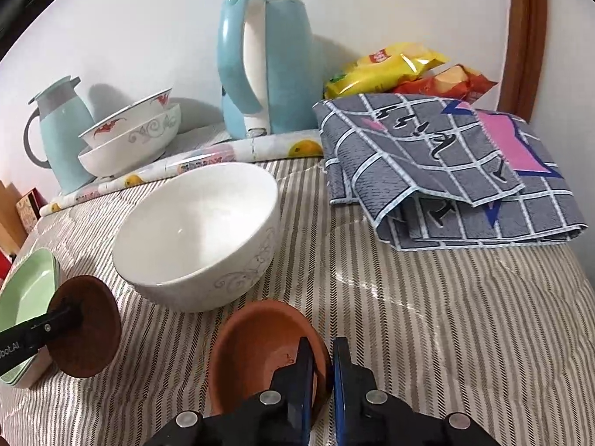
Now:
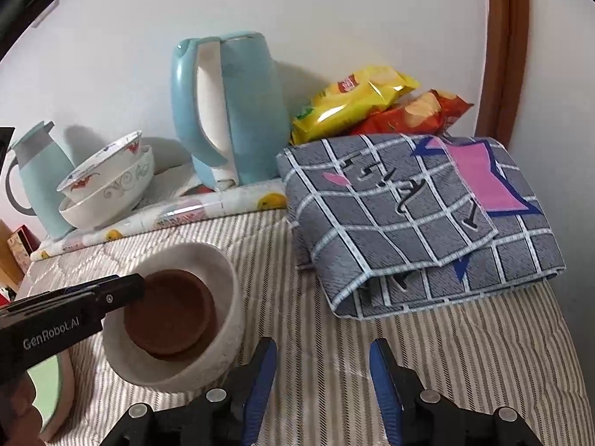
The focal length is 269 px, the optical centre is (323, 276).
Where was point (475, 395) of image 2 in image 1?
[516, 334]
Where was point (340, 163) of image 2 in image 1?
[376, 113]
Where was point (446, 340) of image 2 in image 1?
[484, 278]
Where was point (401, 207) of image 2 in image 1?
[435, 154]
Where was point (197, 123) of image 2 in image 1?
[241, 67]
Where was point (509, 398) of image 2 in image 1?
[548, 342]
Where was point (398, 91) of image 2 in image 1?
[427, 64]
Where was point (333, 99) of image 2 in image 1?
[365, 68]
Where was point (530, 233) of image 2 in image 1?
[553, 192]
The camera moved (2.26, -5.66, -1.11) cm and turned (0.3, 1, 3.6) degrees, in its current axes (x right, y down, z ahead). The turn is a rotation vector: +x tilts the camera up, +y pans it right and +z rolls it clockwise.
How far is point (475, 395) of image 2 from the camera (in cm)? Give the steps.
Same point in image 1: (516, 334)
Lens distortion: too large to triangulate
Depth by eye ~ 16.6 cm
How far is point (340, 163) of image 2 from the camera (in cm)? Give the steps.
Same point in image 1: (376, 113)
Lens distortion: too large to triangulate
Depth by eye ~ 24.3 cm
